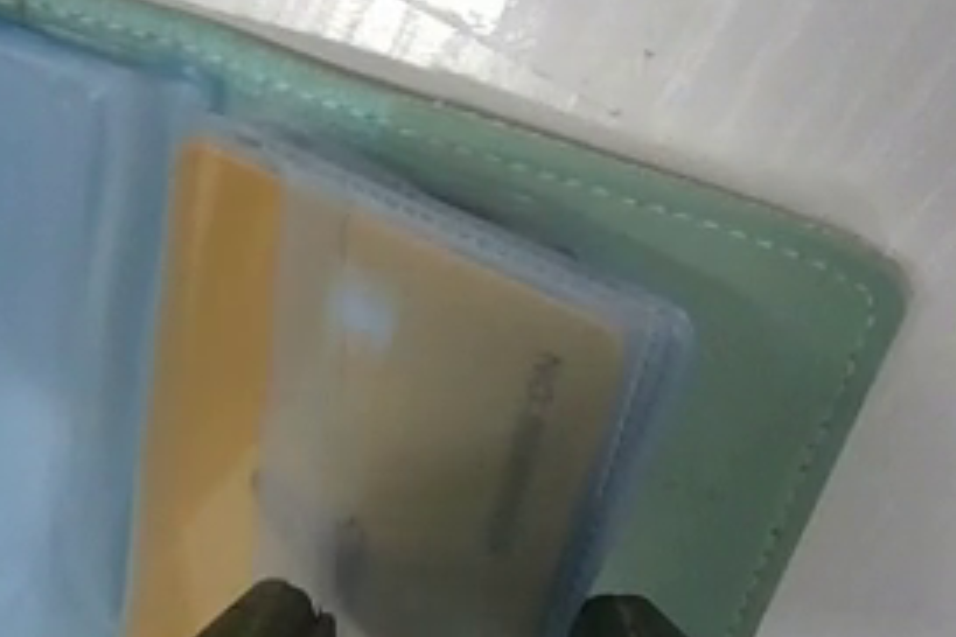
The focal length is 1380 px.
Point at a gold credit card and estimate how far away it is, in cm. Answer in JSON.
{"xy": [386, 411], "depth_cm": 15.6}
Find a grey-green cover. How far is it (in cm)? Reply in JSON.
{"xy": [793, 302], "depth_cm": 14.9}
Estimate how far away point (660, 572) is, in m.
0.17
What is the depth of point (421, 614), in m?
0.17
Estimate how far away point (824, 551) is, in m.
0.17
